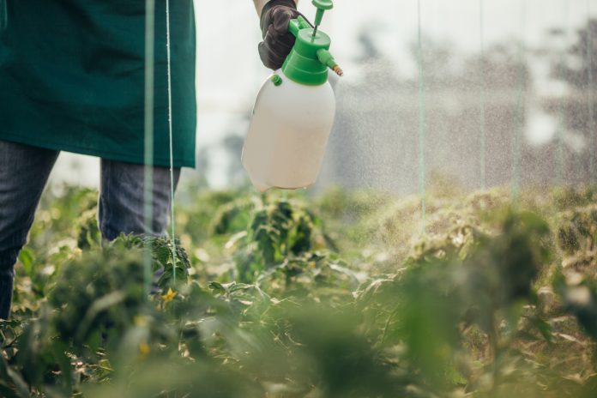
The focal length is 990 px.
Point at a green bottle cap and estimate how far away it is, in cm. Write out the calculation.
Location: (309, 54)
Edges: (309, 85), (315, 0)
Size in pixels = √((315 - 309)² + (85 - 0)²) = 85 px
Actual size ≈ 13.8 cm
Distance = focal length · actual size / size in pixels = 990 · 13.8 / 85 = 160.7 cm
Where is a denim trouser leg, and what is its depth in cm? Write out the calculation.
Location: (132, 199)
Edges: (99, 216), (179, 174)
Size in pixels = √((179 - 99)² + (216 - 174)²) = 90 px
Actual size ≈ 17.2 cm
Distance = focal length · actual size / size in pixels = 990 · 17.2 / 90 = 189.2 cm
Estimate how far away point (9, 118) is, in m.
1.75
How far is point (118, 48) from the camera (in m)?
1.79
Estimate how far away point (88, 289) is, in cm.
127.5
